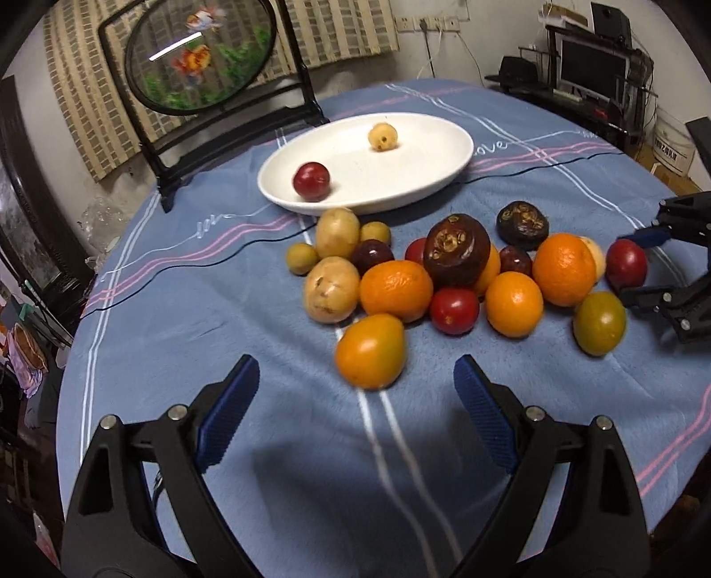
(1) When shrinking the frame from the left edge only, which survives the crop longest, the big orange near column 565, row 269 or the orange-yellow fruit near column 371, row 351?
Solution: the big orange
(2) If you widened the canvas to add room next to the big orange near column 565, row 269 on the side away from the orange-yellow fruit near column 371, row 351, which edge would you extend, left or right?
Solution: right
